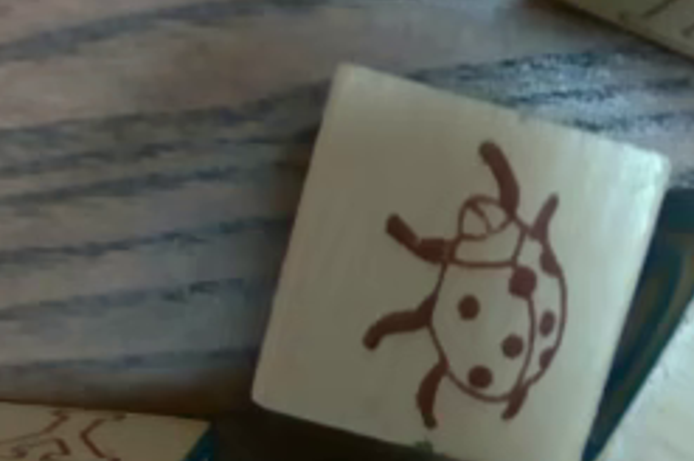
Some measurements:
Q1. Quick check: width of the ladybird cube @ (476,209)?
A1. approx. 1.1 inches

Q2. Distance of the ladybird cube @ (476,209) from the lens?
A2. approx. 3.0 inches

